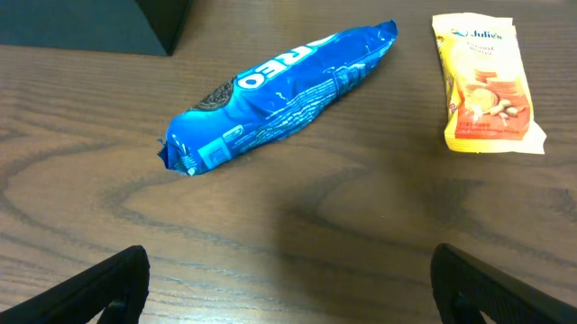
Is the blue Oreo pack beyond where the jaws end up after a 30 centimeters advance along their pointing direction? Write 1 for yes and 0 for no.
0
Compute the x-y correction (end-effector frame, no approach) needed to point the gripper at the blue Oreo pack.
Approximately 1.5 centimeters to the left and 2.4 centimeters up.
